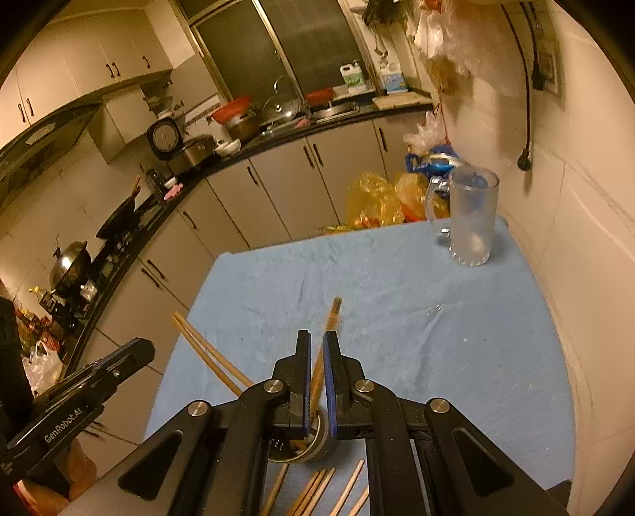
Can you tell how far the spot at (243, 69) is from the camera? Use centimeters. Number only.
129.7

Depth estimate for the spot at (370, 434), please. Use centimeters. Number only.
6.5

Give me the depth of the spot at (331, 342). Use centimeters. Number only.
10.9

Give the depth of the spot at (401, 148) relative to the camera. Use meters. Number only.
1.117

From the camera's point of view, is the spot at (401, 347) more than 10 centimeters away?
Yes.

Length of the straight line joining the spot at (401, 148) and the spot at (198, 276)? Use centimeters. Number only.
132.5

